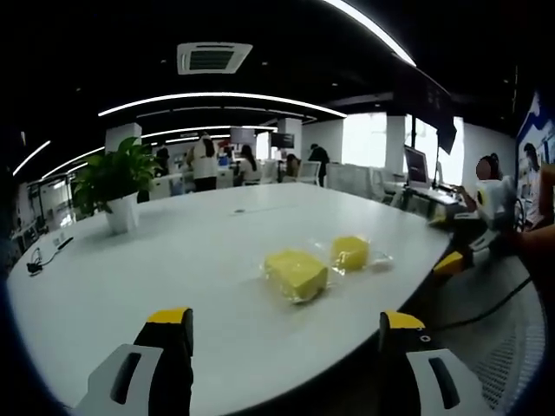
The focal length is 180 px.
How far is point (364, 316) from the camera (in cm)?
22.4
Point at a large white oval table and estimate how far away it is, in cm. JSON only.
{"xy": [173, 260], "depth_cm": 34.6}
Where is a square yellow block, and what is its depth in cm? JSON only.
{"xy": [297, 273], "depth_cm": 26.4}
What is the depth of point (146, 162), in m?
0.50
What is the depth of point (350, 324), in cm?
21.5
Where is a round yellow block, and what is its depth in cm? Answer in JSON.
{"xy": [350, 251], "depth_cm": 33.2}
